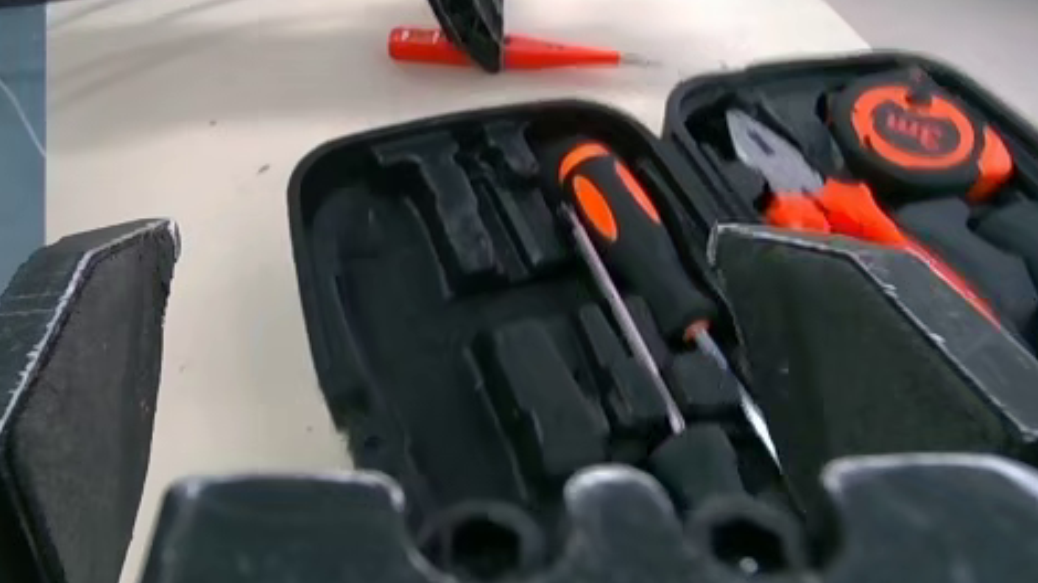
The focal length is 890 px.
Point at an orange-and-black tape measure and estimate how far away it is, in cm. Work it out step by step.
Pixel: (913, 140)
Edges: (844, 89), (986, 195)
Apparent size = sqrt((986 - 844)^2 + (195 - 89)^2) = 177 px
Physical size ≈ 6.4 cm
Depth = focal length * physical size / apparent size = 890 * 6.4 / 177 = 32.2 cm
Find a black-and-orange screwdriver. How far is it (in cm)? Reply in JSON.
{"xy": [604, 193], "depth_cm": 31.1}
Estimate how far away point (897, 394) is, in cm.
6.9
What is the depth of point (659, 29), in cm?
42.3
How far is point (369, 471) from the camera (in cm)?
23.0
